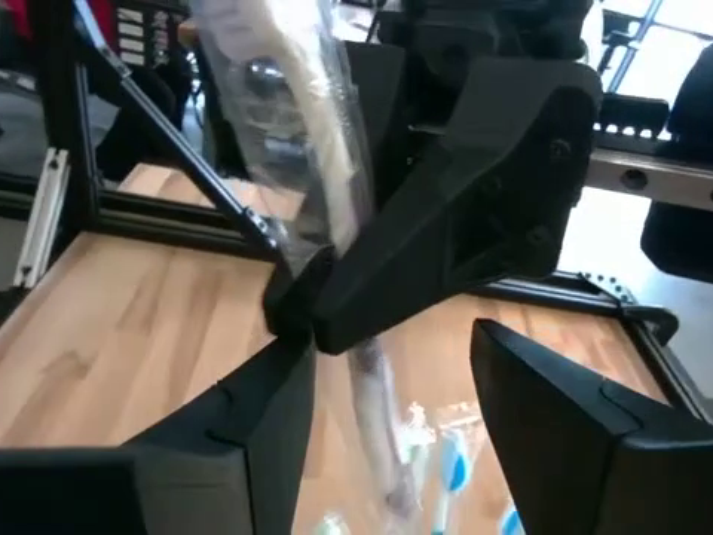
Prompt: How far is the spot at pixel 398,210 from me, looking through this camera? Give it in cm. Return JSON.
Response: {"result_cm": 10.5}

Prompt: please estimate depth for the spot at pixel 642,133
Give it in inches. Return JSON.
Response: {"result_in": 5.0}

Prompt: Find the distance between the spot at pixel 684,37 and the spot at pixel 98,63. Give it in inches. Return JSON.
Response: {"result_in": 185.3}

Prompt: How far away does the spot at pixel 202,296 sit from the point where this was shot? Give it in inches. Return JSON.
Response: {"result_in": 21.3}

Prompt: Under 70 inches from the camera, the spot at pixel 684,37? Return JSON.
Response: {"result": false}

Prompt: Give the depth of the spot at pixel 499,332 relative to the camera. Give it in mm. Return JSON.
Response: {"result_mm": 98}

